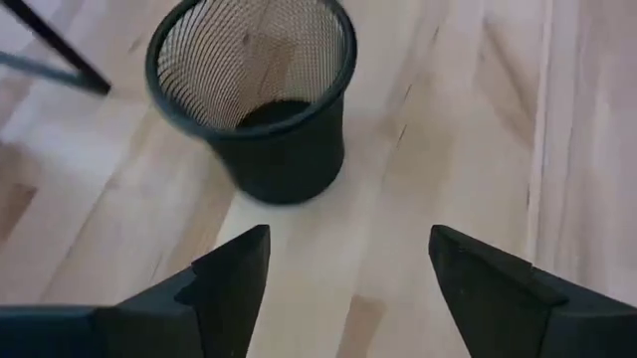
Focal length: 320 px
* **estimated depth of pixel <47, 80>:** 26.3 centimetres
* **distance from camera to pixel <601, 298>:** 6.1 centimetres
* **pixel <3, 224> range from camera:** 21.9 centimetres
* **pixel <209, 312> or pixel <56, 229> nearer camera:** pixel <209, 312>
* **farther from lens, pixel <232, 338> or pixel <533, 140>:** pixel <533, 140>
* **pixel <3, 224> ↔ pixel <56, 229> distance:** 3.9 centimetres
